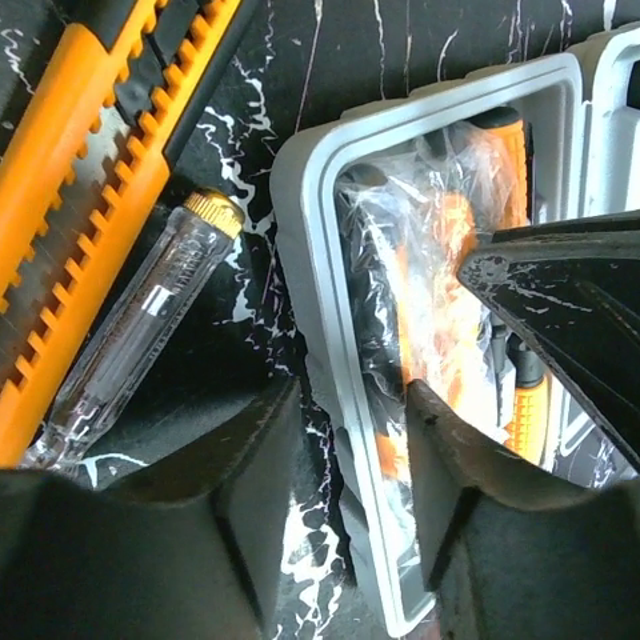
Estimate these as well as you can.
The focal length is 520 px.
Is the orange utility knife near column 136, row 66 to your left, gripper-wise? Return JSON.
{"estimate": true}

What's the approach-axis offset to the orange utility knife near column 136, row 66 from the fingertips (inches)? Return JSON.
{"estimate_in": 0.5}

